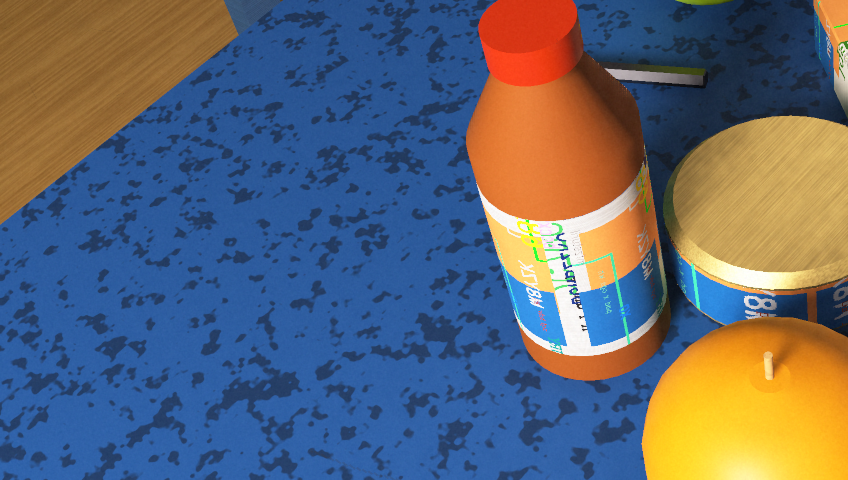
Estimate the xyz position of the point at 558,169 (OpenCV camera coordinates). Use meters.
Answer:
(0.041, -0.022, 0.410)

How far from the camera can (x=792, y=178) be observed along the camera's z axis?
18.89 inches

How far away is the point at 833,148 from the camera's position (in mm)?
485

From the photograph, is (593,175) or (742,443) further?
(593,175)

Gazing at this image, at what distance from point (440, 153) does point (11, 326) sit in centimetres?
19.9

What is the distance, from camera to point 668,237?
0.486m

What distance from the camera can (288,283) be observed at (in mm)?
553

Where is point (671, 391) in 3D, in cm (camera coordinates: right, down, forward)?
(7.4, 4.5, 39.7)

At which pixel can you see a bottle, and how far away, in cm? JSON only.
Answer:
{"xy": [567, 195], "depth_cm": 41.4}

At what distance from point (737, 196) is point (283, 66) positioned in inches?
10.20

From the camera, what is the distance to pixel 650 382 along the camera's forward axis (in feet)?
1.568

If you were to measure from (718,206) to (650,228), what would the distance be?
0.139 ft

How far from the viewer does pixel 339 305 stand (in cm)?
53.8

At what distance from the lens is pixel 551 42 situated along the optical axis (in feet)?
1.280

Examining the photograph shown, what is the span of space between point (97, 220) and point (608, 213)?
27.6 cm

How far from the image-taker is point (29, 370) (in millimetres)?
554

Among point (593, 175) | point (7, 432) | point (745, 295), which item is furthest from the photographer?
point (7, 432)

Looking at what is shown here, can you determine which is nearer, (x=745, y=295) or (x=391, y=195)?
(x=745, y=295)
